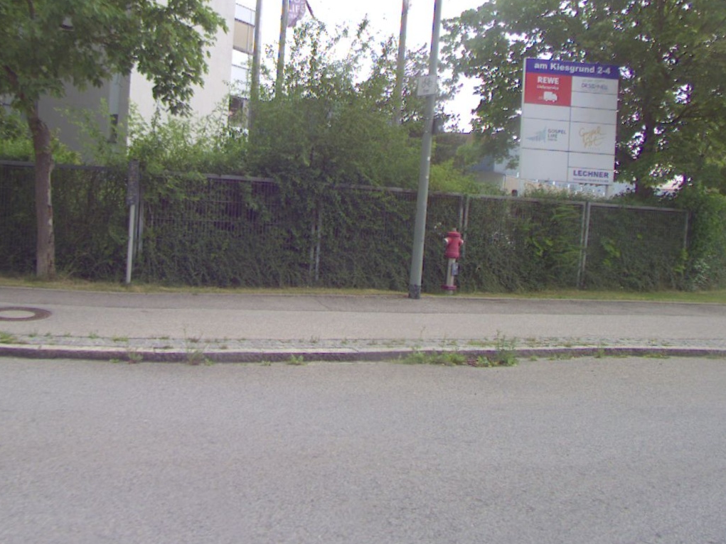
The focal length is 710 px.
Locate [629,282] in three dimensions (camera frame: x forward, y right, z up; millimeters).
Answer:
(15347, 5266, -170)

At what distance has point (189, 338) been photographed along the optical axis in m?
6.82

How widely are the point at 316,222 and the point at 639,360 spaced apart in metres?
5.23

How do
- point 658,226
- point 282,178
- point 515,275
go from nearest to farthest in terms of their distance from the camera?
point 282,178, point 515,275, point 658,226

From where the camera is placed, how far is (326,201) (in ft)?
37.6

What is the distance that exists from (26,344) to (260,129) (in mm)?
6236

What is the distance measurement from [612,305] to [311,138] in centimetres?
530

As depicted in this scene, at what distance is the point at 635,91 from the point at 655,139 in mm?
1285

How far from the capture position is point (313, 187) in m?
11.3

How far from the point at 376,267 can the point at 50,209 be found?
5.38 meters

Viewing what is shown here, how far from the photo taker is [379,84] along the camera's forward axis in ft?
38.5

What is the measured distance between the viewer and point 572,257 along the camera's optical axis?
1394cm

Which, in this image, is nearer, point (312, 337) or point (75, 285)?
point (312, 337)

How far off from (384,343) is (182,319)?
2.22 meters

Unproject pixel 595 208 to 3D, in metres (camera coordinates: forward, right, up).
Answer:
(14.71, 4.46, 1.21)

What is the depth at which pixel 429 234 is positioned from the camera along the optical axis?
12.8 m

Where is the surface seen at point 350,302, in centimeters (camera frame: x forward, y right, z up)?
(972, -19, -40)

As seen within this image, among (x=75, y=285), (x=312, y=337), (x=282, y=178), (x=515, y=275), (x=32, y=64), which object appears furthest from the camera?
(x=515, y=275)

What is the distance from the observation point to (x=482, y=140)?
20.0 meters

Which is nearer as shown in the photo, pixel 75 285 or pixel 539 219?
pixel 75 285

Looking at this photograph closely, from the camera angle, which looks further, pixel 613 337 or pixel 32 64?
pixel 613 337

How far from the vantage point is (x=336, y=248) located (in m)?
11.8

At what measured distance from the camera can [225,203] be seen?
10819 mm
